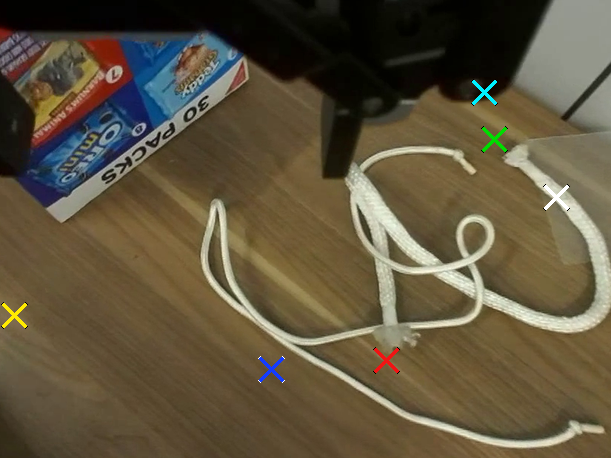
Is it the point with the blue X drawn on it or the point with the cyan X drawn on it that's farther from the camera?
the point with the blue X drawn on it

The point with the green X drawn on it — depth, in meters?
approximately 0.559 meters

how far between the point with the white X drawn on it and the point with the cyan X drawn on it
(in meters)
approximately 0.465 meters

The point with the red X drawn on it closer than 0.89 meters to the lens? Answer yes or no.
yes

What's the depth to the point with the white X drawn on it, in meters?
approximately 0.528 meters

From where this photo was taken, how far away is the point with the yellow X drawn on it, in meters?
approximately 0.460 meters

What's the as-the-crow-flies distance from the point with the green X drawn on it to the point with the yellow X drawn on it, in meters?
approximately 0.483 meters

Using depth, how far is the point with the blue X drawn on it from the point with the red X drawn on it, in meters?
approximately 0.099 meters

